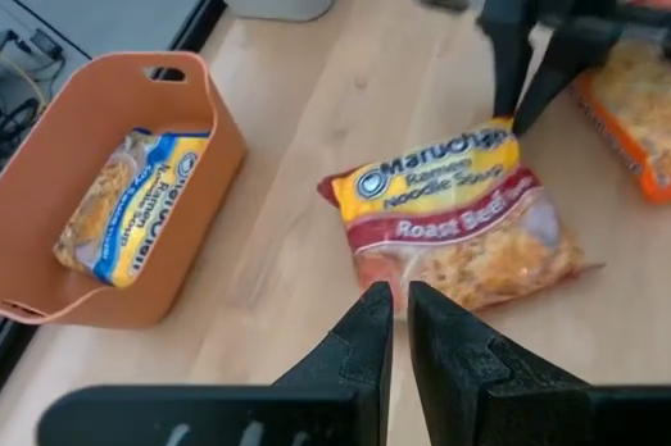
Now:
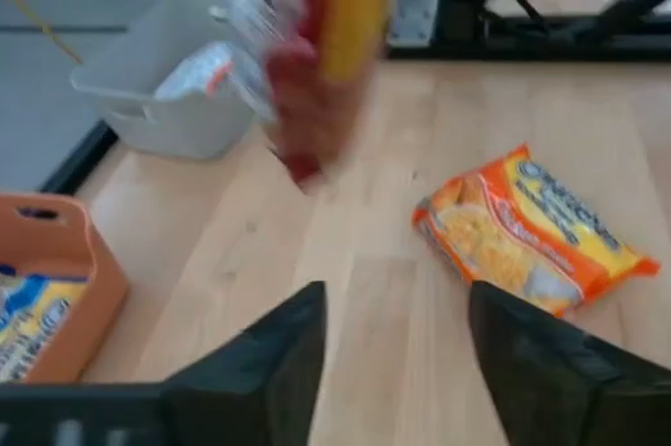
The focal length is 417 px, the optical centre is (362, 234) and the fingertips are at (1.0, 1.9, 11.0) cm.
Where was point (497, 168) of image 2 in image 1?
out of view
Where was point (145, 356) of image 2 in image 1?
[265, 208]
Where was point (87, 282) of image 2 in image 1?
[210, 136]
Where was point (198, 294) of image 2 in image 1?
[310, 152]
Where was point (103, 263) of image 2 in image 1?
[222, 118]
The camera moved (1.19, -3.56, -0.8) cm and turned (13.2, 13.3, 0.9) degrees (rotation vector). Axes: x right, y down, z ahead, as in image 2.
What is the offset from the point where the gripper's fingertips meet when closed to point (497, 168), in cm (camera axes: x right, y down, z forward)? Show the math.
Same point in image 1: out of view, so can't triangulate
Estimated depth ~ 32.8 cm
Right of the camera = (x - centre x) * depth / focal length = (497 - 362) * 32.8 / 417 = 10.6 cm
Down from the camera = (y - centre y) * depth / focal length = (168 - 234) * 32.8 / 417 = -5.2 cm
From the fingertips = (right, down, depth) - fingertips = (10.6, -5.2, 32.8) - (1.0, 1.9, 11.0) = (9.6, -7.1, 21.8) cm
Between the fingers? no
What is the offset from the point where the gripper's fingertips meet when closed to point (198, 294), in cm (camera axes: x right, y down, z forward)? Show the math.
Same point in image 1: (310, 152)
Lens distortion: small
Corrected for the turn = (310, 152) rotated by (-13.2, -13.3, -0.9) degrees = (208, 249)
Parallax in y = 249 - 294 = -45 px
Pixels from centre = 249 - 234 = 15 px
Depth = (focal length * move down - pixels from centre * move ahead) / parallax = (417 * (-3.56) - 15 * (-0.8)) / (-45) = (-1484.52 - (-12)) / (-45) = -1472.52 / (-45) = 32.7 cm
Right of the camera = (x - centre x) * depth / focal length = (198 - 362) * 32.7 / 417 = -12.9 cm
Down from the camera = (y - centre y) * depth / focal length = (294 - 234) * 32.7 / 417 = 4.7 cm
From the fingertips = (right, down, depth) - fingertips = (-12.9, 4.7, 32.7) - (1.0, 1.9, 11.0) = (-13.9, 2.8, 21.7) cm
Between the fingers? no
